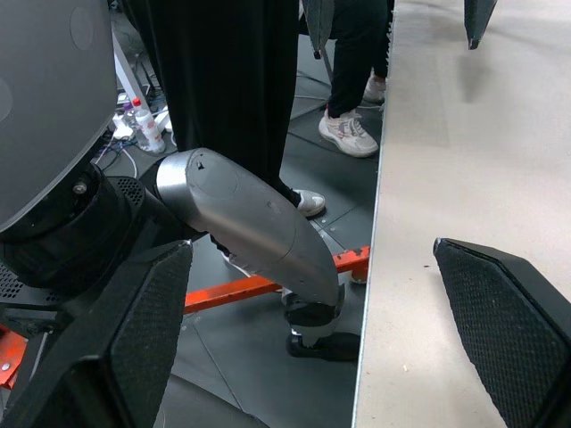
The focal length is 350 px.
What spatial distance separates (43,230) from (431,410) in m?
0.210

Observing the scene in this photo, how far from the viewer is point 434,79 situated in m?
0.201

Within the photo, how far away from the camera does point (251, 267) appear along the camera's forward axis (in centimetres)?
43.2

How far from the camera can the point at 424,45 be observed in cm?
23.0

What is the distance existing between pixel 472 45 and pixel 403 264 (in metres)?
0.111

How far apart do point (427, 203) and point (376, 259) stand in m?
0.036

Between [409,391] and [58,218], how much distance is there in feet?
0.660

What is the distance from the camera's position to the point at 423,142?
0.165m

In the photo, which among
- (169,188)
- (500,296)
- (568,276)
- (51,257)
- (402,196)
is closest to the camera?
(500,296)

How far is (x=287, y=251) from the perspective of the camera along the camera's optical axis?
1.378 ft

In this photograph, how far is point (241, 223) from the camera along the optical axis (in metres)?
0.365

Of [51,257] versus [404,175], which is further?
[51,257]

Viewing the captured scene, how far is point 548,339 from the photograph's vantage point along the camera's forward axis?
61 mm

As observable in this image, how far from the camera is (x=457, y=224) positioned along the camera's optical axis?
0.129 m

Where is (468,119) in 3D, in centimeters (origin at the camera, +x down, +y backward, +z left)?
(-4.7, -17.4, -9.4)

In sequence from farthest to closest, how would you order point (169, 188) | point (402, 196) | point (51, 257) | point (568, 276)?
point (169, 188) → point (51, 257) → point (402, 196) → point (568, 276)

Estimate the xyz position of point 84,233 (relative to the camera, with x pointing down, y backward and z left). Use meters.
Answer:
(0.012, -0.218, 0.122)

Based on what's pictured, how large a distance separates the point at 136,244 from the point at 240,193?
5.15 inches

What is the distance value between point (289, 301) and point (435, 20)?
452 millimetres

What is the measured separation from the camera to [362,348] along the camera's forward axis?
10.2 cm

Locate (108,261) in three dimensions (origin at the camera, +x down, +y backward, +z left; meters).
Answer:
(0.032, -0.235, 0.116)

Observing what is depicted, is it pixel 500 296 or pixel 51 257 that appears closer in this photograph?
pixel 500 296

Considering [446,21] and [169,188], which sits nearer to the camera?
[446,21]
